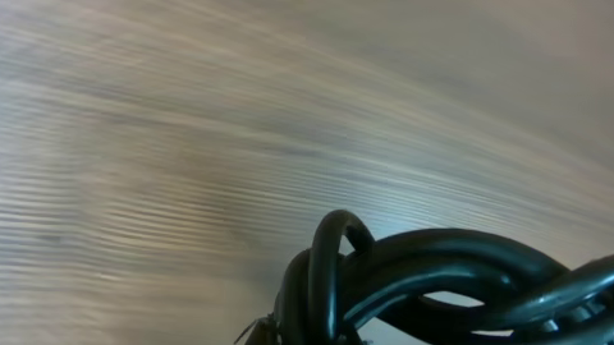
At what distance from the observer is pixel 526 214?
243 mm

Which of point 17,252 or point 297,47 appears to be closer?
point 17,252

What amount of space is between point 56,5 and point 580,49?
0.924 feet

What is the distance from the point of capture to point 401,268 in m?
0.093

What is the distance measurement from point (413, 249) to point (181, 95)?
96 millimetres

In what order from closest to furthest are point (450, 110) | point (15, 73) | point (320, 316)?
1. point (320, 316)
2. point (15, 73)
3. point (450, 110)

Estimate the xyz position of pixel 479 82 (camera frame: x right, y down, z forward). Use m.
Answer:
(0.090, -0.047, 0.218)

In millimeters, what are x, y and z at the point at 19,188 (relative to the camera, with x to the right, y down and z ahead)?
(-86, 5, 123)

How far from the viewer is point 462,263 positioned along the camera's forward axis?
0.094m

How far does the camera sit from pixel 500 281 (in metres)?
0.095

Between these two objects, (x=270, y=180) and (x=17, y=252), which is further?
(x=270, y=180)

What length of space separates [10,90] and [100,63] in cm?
2.6

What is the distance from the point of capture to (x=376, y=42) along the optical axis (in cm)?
18.5

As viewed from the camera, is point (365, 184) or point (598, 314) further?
point (365, 184)

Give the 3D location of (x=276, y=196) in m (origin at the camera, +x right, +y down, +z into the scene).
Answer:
(-0.012, 0.010, 0.164)

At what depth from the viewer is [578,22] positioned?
25.9 centimetres

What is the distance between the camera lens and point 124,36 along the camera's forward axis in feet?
0.447

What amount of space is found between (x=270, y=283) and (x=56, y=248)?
7.6 centimetres

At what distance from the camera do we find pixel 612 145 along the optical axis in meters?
0.286

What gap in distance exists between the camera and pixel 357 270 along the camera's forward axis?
0.304ft

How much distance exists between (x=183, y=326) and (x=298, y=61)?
0.110 metres

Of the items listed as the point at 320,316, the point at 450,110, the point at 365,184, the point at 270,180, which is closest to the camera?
the point at 320,316

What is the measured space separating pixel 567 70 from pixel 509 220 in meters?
0.102
